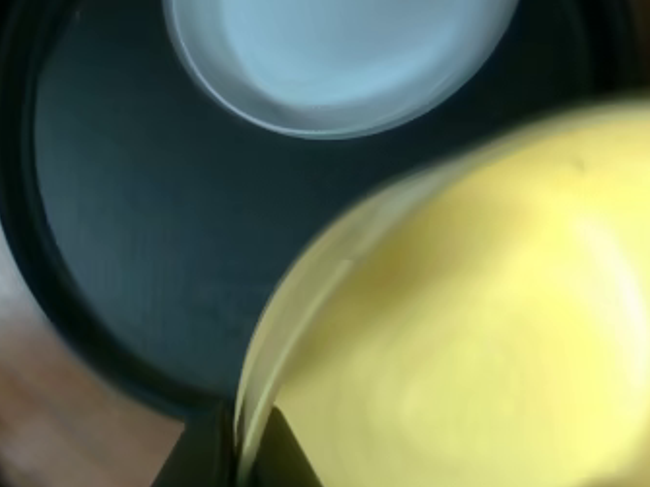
| the spot at pixel x=49, y=402 distance from lens (millimetres) | 368 |
| the spot at pixel x=16, y=276 observed depth (millimetres) | 375 |
| the spot at pixel x=47, y=187 camera distance (millimetres) | 374 |
